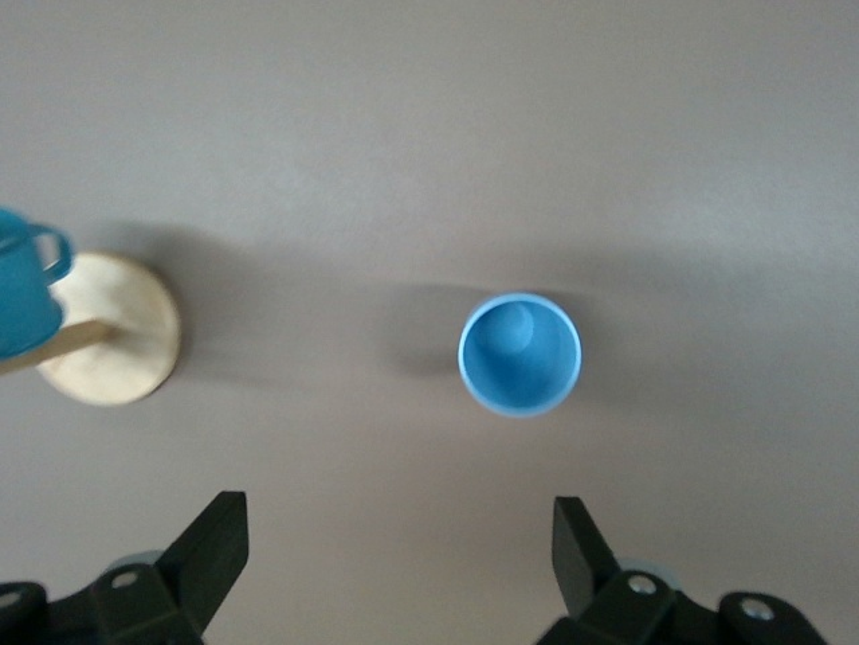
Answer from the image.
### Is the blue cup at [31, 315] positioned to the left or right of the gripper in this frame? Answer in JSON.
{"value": "left"}

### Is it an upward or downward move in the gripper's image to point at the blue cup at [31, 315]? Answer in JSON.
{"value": "up"}

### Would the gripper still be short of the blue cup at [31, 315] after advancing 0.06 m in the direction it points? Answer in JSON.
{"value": true}

